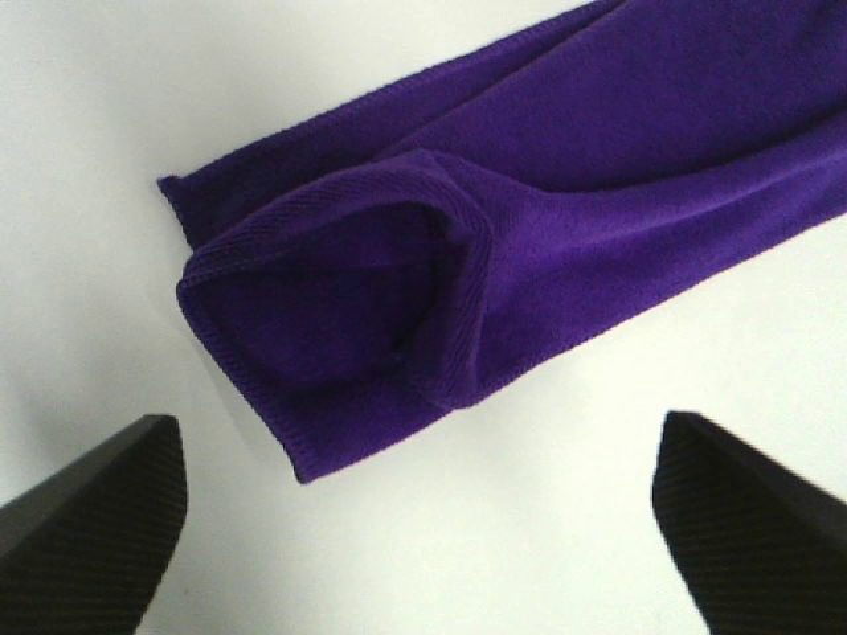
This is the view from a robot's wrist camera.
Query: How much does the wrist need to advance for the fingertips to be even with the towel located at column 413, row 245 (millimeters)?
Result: 97 millimeters.
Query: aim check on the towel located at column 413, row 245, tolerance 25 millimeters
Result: Yep.
